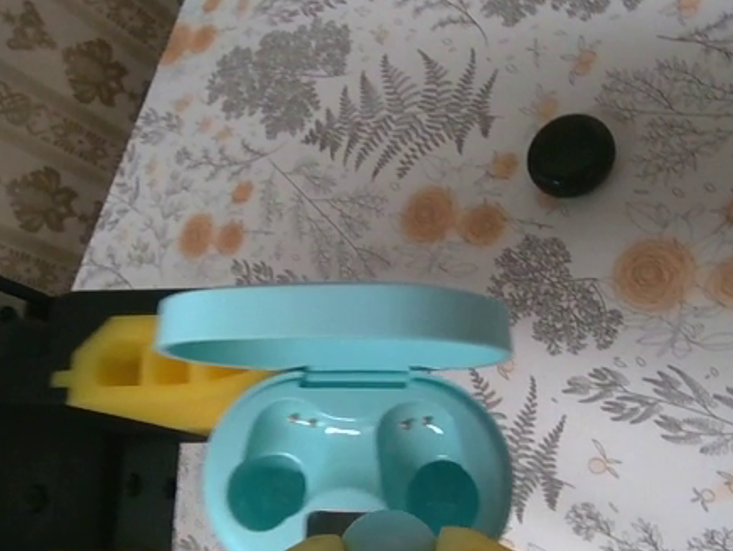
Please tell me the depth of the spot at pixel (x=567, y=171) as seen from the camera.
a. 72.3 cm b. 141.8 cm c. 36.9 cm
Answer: c
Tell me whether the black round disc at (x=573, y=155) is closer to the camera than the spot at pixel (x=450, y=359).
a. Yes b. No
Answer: b
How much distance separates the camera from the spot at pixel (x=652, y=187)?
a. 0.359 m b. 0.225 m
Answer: a
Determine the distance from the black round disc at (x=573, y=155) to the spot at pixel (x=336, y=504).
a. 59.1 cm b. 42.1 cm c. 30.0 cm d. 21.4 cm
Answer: c
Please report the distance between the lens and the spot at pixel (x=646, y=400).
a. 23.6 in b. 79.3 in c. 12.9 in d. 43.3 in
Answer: c
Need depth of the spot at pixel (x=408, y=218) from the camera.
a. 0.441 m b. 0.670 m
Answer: a
